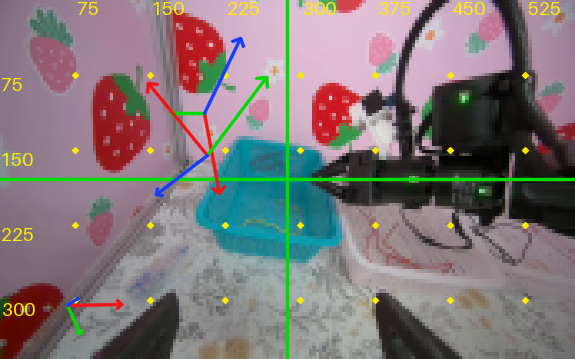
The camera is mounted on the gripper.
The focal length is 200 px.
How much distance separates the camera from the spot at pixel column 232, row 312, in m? ~0.334 m
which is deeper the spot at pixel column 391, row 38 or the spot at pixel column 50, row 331 The spot at pixel column 391, row 38
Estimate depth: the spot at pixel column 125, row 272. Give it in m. ~0.359 m
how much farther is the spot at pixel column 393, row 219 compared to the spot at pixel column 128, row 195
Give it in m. ~0.100 m
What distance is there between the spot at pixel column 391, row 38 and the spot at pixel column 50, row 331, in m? ~0.872 m
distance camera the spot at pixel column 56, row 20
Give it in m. ~0.280 m
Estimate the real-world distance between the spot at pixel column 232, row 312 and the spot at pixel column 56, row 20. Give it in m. ~0.476 m
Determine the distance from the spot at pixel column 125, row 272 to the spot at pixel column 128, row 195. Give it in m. ~0.187 m
